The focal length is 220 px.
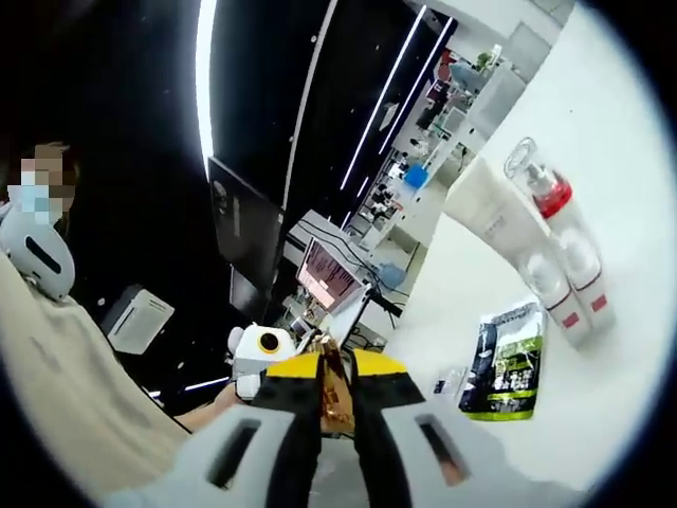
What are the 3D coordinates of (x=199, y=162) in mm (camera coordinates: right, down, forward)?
(-1412, -941, 1849)

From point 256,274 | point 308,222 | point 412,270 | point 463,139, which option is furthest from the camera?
point 308,222

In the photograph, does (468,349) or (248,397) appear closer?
(248,397)

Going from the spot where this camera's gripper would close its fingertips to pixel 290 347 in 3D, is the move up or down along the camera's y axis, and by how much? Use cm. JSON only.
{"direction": "down", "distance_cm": 5.7}

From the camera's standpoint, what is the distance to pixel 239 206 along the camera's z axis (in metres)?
0.642

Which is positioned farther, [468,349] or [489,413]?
[468,349]

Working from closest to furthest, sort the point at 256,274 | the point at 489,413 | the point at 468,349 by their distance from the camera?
the point at 489,413 < the point at 468,349 < the point at 256,274

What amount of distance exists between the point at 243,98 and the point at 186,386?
5.554 meters

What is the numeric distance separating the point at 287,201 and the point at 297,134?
4.836 feet

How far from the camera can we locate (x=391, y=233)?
3708 millimetres

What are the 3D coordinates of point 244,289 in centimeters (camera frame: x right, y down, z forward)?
(-67.3, 26.5, 153.5)

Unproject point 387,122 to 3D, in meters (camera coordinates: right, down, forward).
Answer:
(1.240, -3.160, 4.598)

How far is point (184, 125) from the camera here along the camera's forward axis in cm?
139.0

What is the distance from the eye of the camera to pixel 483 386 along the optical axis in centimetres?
18.6

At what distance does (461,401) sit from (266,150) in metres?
3.049

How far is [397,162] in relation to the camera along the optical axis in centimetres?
502.9

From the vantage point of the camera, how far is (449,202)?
6.52 inches

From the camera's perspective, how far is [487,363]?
0.681ft

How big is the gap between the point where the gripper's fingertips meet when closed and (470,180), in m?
0.148

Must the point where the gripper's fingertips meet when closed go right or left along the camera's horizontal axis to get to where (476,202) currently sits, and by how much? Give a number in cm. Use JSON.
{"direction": "right", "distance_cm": 10.1}

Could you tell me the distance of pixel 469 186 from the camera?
14.8 centimetres

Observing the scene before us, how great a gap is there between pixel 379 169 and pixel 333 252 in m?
5.133

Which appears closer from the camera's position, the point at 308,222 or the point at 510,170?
the point at 510,170

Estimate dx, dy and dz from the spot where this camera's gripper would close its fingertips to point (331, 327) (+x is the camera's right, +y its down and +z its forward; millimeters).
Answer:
(-28, 215, 656)

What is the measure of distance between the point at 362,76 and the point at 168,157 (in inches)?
128.87

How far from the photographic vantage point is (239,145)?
216.9 centimetres

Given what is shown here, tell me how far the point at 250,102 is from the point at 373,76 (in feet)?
8.724
